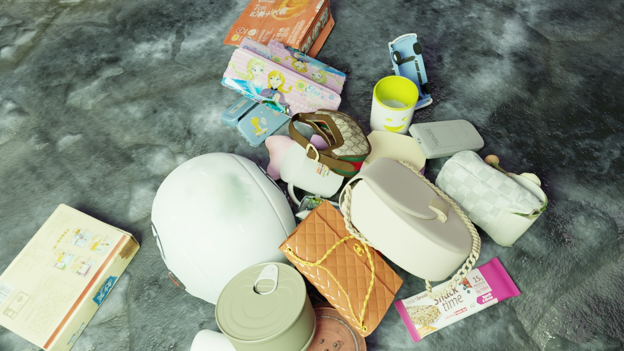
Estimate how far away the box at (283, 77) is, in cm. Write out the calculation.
Edge pixels: (232, 53), (340, 104)
True size across the view ≈ 23.7 cm
Size in pixels = √((340 − 232)² + (104 − 53)²) = 119 px
Focal length ≈ 450 px
Distance = focal length × true size ÷ size in pixels = 450 × 23.7 ÷ 119 = 89.6 cm
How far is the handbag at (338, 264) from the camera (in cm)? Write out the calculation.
Edge pixels: (301, 221), (385, 313)
True size across the view ≈ 18.1 cm
Size in pixels = √((385 − 301)² + (313 − 221)²) = 125 px
Distance = focal length × true size ÷ size in pixels = 450 × 18.1 ÷ 125 = 65.2 cm
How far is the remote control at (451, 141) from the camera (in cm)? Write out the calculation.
Edge pixels: (415, 141), (480, 134)
True size across the view ≈ 12.3 cm
Size in pixels = √((480 − 415)² + (141 − 134)²) = 65 px
Distance = focal length × true size ÷ size in pixels = 450 × 12.3 ÷ 65 = 85.2 cm
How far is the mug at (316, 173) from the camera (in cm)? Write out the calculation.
Edge pixels: (284, 154), (336, 192)
True size across the view ≈ 11.5 cm
Size in pixels = √((336 − 284)² + (192 − 154)²) = 64 px
Distance = focal length × true size ÷ size in pixels = 450 × 11.5 ÷ 64 = 80.9 cm
